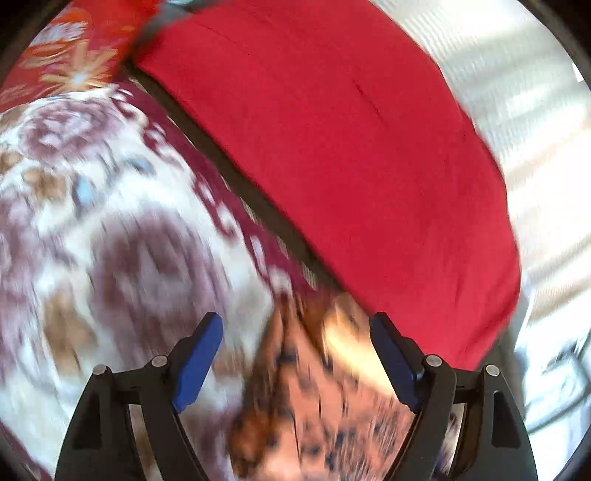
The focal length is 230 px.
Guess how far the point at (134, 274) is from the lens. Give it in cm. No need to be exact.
14
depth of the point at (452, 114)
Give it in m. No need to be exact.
0.35
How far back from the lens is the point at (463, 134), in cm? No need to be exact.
36
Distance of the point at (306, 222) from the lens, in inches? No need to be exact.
14
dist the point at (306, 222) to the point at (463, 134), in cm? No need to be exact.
44
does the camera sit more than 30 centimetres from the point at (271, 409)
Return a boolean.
false
